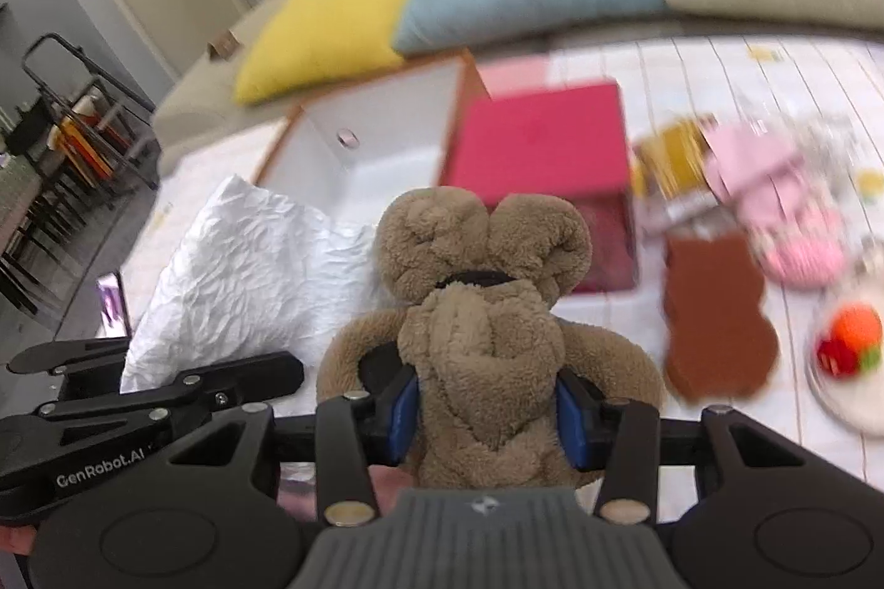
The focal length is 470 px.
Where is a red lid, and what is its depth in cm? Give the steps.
Position in the image: (556, 143)
Endpoints: (452, 159), (625, 137)
Size in pixels = sqrt((625 - 452)^2 + (159 - 137)^2) = 174 px
Physical size ≈ 12.1 cm
Distance = focal length * physical size / size in pixels = 470 * 12.1 / 174 = 32.7 cm
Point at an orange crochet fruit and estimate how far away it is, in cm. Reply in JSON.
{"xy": [856, 327], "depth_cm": 23.8}
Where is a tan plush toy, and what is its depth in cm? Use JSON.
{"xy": [487, 352], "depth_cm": 12.7}
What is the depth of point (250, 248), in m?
0.176
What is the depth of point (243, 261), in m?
0.173
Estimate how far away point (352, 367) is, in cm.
15.4
